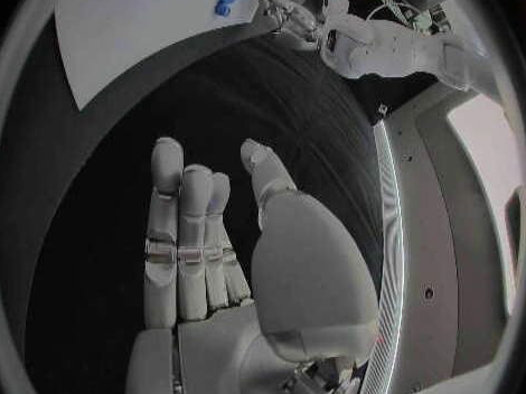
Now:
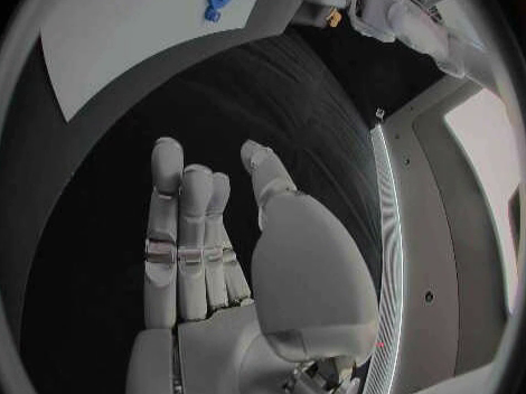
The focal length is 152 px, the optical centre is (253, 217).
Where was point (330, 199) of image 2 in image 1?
[333, 194]
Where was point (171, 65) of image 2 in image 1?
[183, 57]
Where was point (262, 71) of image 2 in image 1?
[266, 65]
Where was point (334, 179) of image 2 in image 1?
[336, 174]
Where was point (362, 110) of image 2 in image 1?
[365, 105]
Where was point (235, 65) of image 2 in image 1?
[239, 59]
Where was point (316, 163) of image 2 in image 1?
[319, 158]
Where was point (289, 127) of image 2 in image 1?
[292, 121]
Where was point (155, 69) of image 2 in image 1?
[168, 60]
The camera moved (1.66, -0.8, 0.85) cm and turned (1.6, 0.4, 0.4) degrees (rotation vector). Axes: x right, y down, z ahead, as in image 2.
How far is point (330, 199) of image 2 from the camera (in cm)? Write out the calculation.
Same point in image 1: (333, 194)
Lens distortion: too large to triangulate
Depth ~ 112.9 cm
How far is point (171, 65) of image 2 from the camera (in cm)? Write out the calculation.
Same point in image 1: (183, 57)
Lens distortion: too large to triangulate
Depth ~ 19.1 cm
